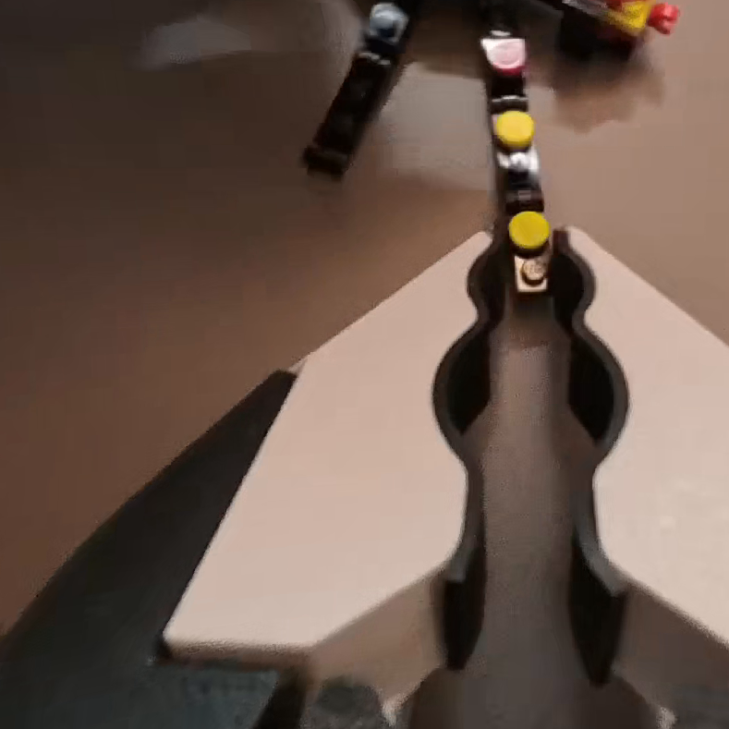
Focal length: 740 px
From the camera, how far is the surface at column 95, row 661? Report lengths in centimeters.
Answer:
Roughly 7 cm.
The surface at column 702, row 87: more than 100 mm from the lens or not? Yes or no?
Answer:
Yes.
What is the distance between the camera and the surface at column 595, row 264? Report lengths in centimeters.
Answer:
Roughly 11 cm.
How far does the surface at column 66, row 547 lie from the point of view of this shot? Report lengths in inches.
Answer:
Roughly 6 in.
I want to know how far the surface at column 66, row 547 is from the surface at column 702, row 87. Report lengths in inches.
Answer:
Roughly 6 in.
